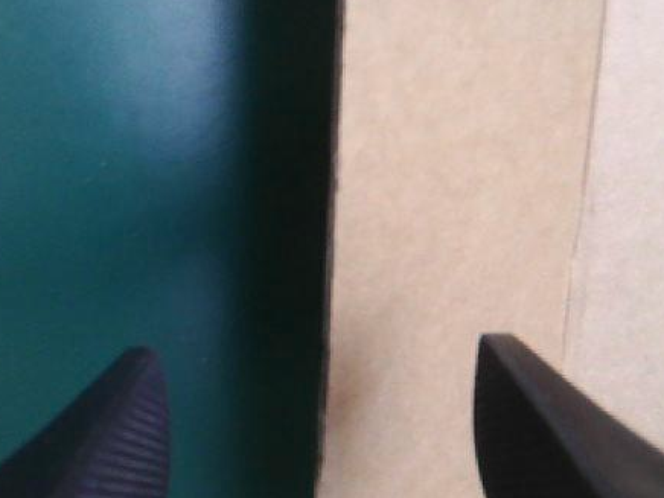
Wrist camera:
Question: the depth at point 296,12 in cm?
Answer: 16.7 centimetres

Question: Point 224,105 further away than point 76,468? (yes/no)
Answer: Yes

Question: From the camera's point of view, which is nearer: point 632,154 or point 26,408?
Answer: Point 26,408

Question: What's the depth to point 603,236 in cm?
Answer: 21.0 centimetres

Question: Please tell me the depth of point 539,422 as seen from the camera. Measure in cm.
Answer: 9.2 centimetres

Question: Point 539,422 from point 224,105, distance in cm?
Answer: 10.5 centimetres

